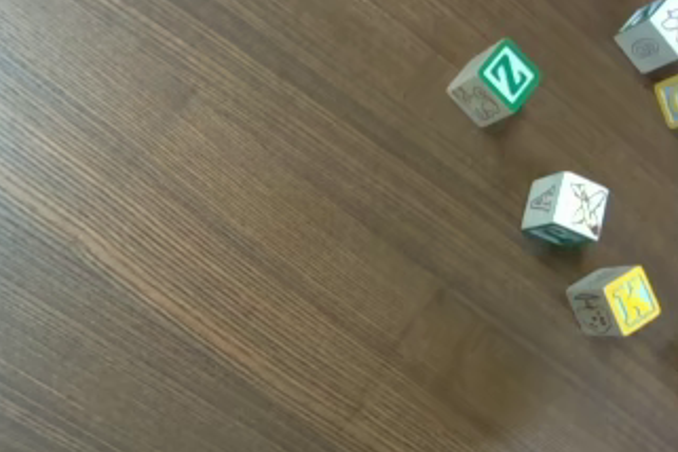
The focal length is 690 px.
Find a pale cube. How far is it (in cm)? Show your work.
Pixel: (567, 203)
Edge pixels: (528, 198), (603, 219)
Span in the image = sqrt((603 - 528)**2 + (219 - 198)**2) = 78 px
True span ~ 4.0 cm
Distance from the camera = focal length * true span / span in the image = 690 * 4.0 / 78 = 35.4 cm
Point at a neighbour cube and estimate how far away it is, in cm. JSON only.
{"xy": [660, 32], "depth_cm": 39.2}
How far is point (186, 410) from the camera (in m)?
0.328
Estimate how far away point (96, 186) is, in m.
0.325
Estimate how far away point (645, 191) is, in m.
0.415
